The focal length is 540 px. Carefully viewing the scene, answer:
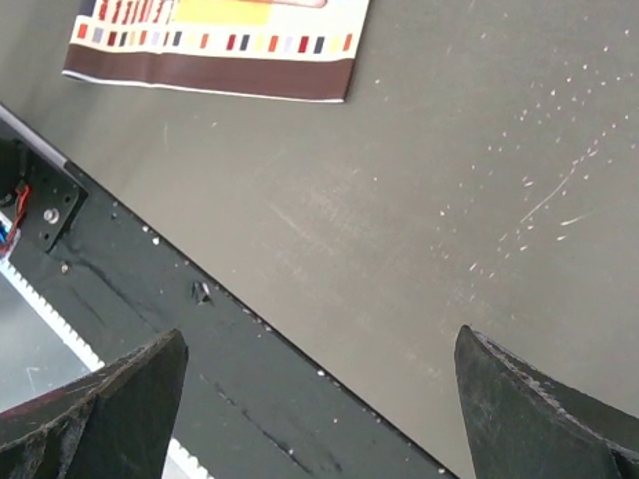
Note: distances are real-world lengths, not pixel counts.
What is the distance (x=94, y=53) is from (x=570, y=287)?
466 millimetres

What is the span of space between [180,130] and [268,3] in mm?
128

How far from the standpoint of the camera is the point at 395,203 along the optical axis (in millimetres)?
377

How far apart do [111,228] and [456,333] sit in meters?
0.314

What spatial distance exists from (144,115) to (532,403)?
0.468 meters

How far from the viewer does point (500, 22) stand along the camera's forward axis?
0.368 metres

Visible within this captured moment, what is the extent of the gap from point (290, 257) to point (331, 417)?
119 millimetres

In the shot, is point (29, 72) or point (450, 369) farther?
point (29, 72)

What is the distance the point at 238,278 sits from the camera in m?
0.421

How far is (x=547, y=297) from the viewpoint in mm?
324

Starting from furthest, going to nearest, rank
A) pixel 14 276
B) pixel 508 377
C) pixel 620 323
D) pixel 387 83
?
pixel 14 276 > pixel 387 83 > pixel 620 323 > pixel 508 377

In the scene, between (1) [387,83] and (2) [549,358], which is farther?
(1) [387,83]

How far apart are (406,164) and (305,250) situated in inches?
3.75

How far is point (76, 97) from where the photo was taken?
536 mm

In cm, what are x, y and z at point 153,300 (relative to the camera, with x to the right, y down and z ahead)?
(-13.6, 5.0, 44.7)

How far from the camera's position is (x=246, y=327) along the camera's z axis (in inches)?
16.04

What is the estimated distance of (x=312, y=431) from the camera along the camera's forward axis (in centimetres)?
36.9

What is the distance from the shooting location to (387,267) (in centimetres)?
37.1

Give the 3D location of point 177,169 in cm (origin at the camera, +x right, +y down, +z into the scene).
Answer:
(-12.0, -5.9, 46.6)

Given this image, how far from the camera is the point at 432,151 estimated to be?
0.372m

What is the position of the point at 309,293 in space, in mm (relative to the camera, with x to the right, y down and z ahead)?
(-7, 39, 393)

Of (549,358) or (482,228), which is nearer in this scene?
(549,358)

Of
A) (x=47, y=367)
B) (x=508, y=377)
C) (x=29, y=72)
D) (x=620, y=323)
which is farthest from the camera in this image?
(x=29, y=72)
